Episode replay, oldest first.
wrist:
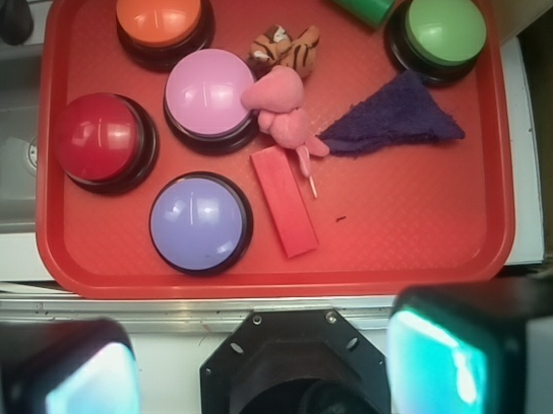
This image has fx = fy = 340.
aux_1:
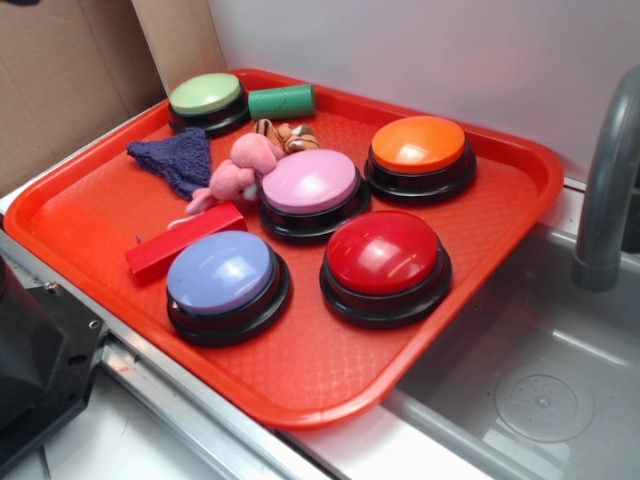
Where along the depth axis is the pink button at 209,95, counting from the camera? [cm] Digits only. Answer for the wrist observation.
25.7
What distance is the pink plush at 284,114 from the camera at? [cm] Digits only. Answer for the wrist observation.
25.5
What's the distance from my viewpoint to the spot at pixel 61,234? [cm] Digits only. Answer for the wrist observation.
27.0
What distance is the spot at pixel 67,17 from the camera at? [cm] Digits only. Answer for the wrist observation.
28.6
